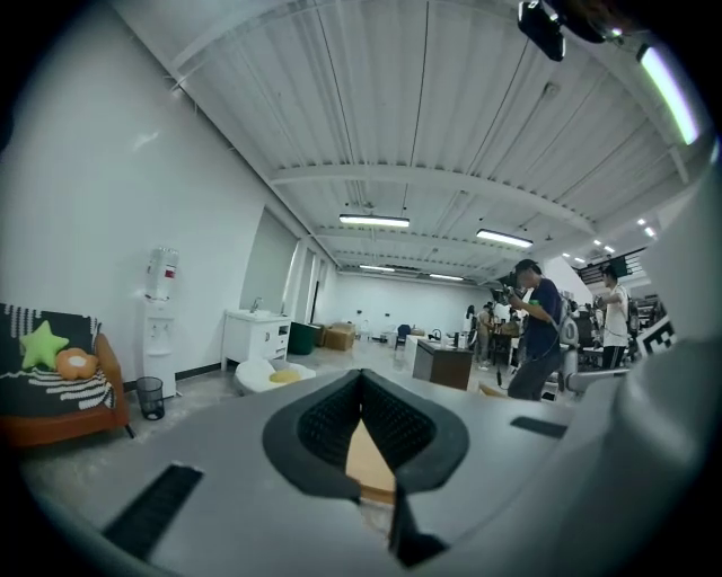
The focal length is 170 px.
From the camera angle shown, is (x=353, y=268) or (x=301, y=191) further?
(x=353, y=268)

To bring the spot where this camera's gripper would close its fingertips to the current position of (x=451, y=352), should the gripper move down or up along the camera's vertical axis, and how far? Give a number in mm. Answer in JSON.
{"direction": "down", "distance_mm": 647}

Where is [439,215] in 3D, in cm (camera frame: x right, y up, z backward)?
(139.7, 128.0, -272.7)

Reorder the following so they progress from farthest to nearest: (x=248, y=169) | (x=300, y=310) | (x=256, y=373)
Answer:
(x=300, y=310), (x=248, y=169), (x=256, y=373)

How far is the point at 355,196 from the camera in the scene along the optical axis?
8.449ft

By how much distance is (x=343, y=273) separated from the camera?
16.751ft

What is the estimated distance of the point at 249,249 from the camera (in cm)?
216.4

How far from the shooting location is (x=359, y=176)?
1.859 meters

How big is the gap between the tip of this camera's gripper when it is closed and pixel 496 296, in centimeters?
160.8

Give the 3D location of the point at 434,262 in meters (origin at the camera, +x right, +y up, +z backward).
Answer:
(2.203, 0.761, -4.778)

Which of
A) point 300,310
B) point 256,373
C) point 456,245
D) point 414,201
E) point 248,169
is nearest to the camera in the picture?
point 256,373

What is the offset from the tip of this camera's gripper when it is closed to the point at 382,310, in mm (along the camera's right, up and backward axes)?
(639, -621, -4781)

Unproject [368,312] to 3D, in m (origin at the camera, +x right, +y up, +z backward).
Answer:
(0.219, -0.743, -4.917)

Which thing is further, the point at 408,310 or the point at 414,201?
the point at 408,310

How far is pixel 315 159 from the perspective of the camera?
6.074ft

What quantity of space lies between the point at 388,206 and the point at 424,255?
7.559 ft

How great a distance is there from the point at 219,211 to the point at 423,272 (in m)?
4.815

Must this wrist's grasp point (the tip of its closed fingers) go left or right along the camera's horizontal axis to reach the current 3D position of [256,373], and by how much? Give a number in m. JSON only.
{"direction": "left", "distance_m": 1.104}

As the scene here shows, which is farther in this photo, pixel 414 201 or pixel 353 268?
pixel 353 268

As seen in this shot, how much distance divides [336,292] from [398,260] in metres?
2.057

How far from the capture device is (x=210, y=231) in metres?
1.472

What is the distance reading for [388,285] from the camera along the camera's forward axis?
4.968 meters

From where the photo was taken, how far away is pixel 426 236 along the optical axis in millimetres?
3575

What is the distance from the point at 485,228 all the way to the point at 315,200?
3243 millimetres

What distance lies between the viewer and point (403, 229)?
348.1 cm

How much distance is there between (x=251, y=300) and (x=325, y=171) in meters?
2.211

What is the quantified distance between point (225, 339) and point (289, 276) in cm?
206.6
